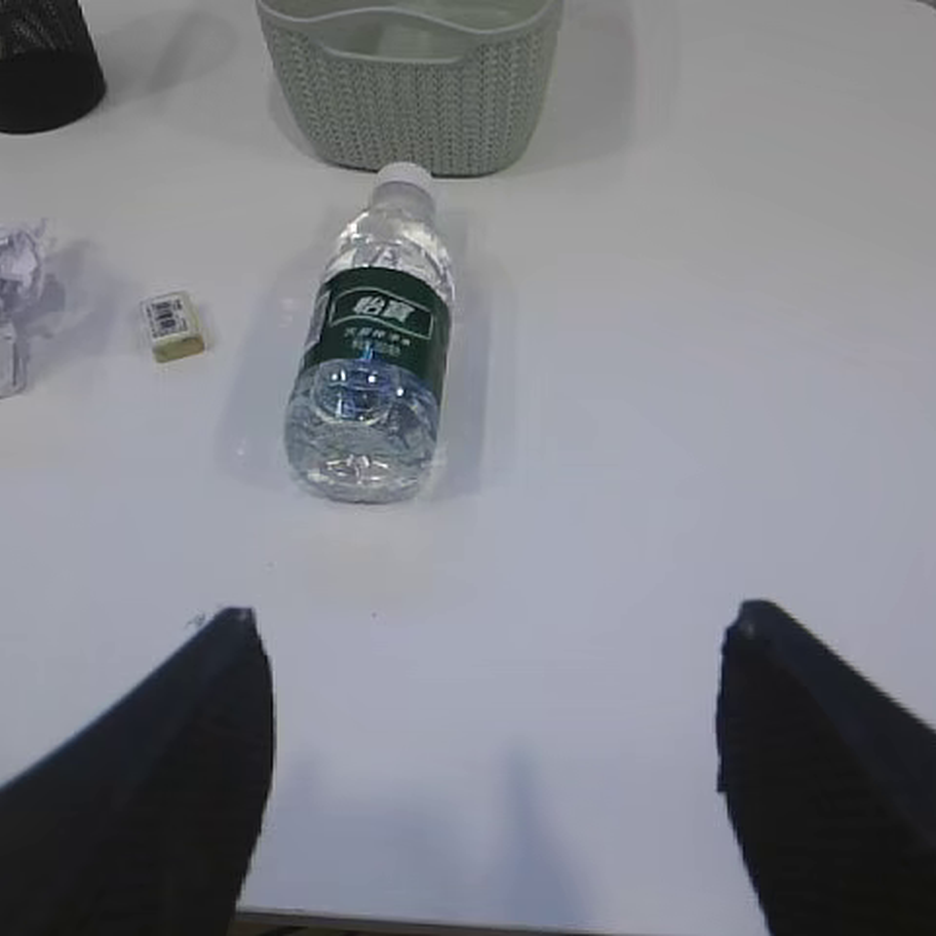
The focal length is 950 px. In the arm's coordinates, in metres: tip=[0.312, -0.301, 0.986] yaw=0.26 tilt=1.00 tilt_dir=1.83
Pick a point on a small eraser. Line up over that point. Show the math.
Small eraser: pixel (172, 328)
Where the gripper would land: (475, 888)
Gap right in the image: about -0.137 m
Gap up in the image: about 0.239 m
Image right, in the arm's axes = (cos(yaw), sin(yaw)) = (cos(0.26), sin(0.26)) = (0.966, 0.257)
Image up, in the arm's axes = (-sin(yaw), cos(yaw)) = (-0.257, 0.966)
Move = gap right * image right + gap up * image up = -0.137 * (0.966, 0.257) + 0.239 * (-0.257, 0.966) = (-0.194, 0.196) m
New position = tip + move = (0.312, -0.301) + (-0.194, 0.196) = (0.118, -0.105) m
Distance to move = sqrt((-0.194)^2 + 0.196^2) = 0.276 m
Lined up to begin with (within 0.02 m)? 0.276 >= 0.02, so no
